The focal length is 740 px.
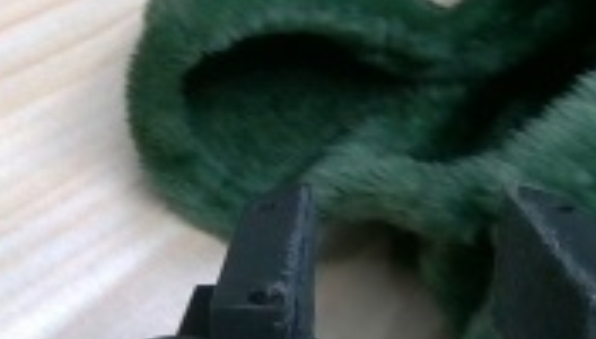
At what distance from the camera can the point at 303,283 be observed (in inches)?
3.39

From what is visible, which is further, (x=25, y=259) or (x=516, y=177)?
(x=25, y=259)

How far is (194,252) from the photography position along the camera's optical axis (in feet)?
0.56

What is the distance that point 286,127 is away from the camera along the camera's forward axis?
0.577ft

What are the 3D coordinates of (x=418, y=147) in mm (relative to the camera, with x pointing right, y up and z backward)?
(28, 5, -168)

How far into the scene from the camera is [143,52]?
161mm

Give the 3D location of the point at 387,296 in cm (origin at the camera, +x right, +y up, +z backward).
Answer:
(2.2, -3.0, -17.3)

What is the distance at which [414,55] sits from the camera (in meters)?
0.16

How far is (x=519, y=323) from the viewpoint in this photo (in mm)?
90

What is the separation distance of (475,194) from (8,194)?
0.360ft

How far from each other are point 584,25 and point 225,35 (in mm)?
77

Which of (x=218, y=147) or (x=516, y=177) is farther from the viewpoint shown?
(x=218, y=147)

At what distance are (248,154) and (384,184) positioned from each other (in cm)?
4.4

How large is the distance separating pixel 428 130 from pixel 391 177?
0.04 metres

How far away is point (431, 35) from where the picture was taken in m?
0.16

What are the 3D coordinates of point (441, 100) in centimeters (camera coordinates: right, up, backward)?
(3.3, 1.6, -16.8)

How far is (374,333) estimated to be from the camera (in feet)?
0.55

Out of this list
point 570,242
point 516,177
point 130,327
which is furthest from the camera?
point 130,327

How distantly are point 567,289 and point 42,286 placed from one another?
0.391ft

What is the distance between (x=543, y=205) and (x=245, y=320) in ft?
0.14

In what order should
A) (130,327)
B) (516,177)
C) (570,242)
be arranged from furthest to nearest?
(130,327) > (516,177) > (570,242)

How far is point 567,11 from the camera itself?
0.16m
